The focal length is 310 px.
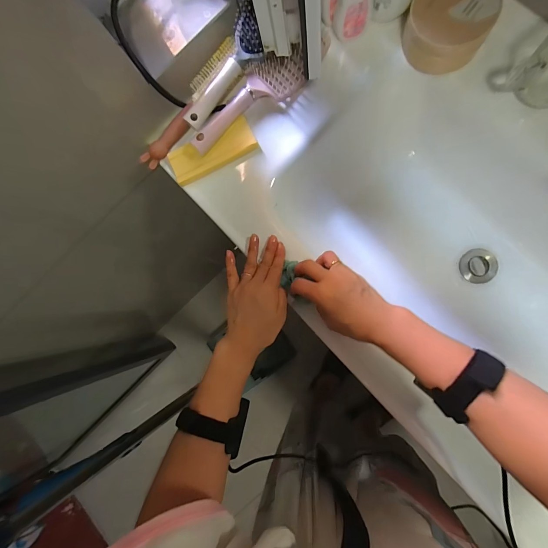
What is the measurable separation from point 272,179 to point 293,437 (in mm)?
470

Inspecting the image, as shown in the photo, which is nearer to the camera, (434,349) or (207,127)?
(434,349)

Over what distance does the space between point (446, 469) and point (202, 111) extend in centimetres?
58.0

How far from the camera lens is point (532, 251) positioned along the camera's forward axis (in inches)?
18.78

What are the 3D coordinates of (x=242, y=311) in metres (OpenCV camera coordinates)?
(-0.041, 0.048, 0.398)

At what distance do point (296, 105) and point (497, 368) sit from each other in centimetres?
41.9

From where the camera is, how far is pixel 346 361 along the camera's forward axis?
42.1 centimetres

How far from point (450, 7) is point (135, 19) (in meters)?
0.42

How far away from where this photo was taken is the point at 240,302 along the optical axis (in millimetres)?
403

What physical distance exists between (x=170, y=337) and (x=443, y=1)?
1239mm

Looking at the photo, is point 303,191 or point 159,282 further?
point 159,282

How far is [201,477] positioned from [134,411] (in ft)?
3.64

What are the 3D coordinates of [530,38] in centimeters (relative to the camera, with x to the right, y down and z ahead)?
(33.8, -31.1, 40.7)

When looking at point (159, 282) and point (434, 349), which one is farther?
point (159, 282)

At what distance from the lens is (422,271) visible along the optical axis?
532 millimetres

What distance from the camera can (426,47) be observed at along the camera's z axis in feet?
1.39

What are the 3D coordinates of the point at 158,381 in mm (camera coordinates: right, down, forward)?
(-480, 448, 1282)

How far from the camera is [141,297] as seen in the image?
1064 millimetres

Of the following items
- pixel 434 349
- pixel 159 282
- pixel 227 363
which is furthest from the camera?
pixel 159 282

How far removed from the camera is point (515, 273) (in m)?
0.50

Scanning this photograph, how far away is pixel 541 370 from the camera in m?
0.49

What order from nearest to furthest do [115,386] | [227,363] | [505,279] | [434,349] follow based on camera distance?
[434,349], [227,363], [505,279], [115,386]

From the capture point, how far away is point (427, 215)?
0.53 metres
